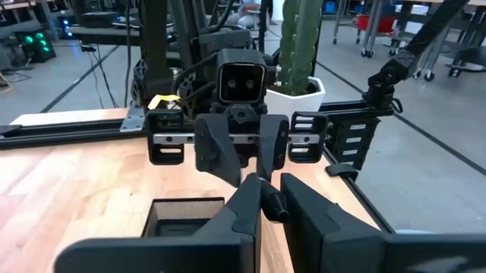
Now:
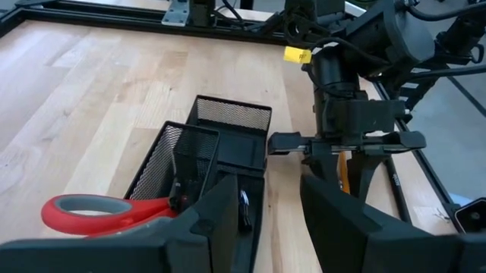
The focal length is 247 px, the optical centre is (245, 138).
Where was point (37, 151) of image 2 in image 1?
out of view
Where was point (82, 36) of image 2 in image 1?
[41, 158]
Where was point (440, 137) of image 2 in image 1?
[408, 171]
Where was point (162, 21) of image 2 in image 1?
[121, 129]
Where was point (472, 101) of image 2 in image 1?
[422, 133]
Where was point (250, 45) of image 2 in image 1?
hidden
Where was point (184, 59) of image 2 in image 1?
[143, 161]
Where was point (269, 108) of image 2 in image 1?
[222, 198]
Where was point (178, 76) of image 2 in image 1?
[137, 179]
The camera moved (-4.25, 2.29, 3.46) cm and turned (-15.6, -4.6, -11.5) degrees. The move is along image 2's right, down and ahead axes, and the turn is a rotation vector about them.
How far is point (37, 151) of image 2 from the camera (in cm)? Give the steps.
In image 1: out of view, so can't triangulate
Depth ~ 30.2 cm
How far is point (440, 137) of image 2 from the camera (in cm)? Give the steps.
In image 1: (408, 171)
Lens distortion: small
Without the rotation = (408, 171) rotated by (15.6, 4.6, 11.5) degrees = (431, 139)
Shift in x = 431 - 440 = -9 px, too small to triangulate
Depth ~ 168.3 cm
